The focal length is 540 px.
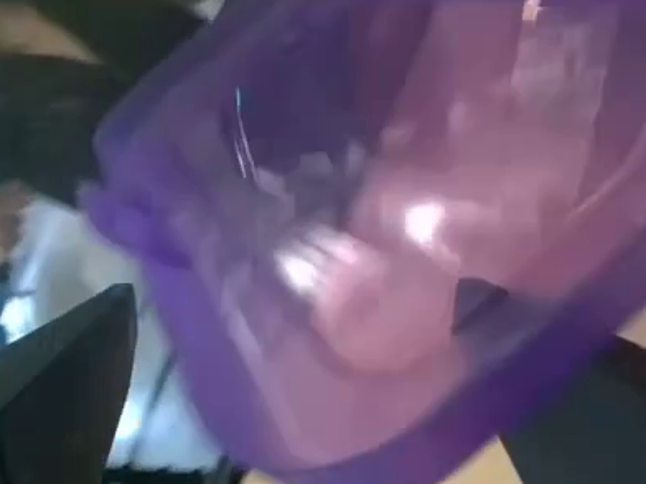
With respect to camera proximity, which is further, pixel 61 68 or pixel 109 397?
pixel 61 68

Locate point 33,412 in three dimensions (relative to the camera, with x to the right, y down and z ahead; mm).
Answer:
(-36, 22, 64)

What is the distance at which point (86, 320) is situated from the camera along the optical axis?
0.083 meters

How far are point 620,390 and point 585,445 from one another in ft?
0.037

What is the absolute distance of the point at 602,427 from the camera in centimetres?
7.5

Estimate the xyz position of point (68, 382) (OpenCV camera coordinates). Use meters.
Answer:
(-0.037, 0.020, 0.073)

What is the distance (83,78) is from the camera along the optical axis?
0.598 meters

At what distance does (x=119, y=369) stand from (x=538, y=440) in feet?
0.230

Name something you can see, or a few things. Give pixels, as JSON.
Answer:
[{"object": "lid", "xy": [429, 224]}]

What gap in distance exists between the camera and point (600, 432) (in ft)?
0.247

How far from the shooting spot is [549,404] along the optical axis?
0.086m

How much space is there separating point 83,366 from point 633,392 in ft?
0.242

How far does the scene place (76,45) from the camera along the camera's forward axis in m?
0.598

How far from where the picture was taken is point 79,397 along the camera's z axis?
7.8 centimetres

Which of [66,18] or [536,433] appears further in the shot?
[66,18]

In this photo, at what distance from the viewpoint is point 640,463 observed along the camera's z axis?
7.0 cm

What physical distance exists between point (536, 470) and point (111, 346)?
7.1cm

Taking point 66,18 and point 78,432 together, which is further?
point 66,18
